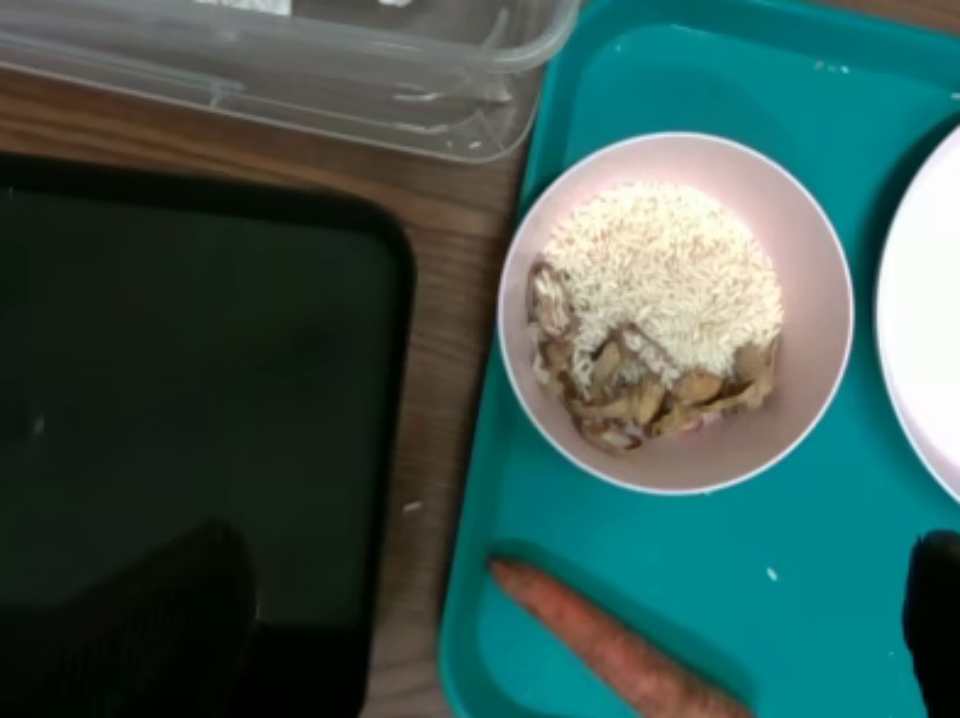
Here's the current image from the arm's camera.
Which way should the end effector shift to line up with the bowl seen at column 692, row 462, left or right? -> Right
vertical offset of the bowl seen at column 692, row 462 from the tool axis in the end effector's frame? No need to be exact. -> 0.11 metres down
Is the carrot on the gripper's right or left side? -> Left
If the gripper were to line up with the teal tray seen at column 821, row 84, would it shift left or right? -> Right
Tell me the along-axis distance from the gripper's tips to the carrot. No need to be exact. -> 0.14 metres
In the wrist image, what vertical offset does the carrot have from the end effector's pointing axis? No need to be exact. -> 0.16 metres down
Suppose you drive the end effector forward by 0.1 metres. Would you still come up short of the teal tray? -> Yes
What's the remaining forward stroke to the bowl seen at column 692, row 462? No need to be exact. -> 0.15 metres
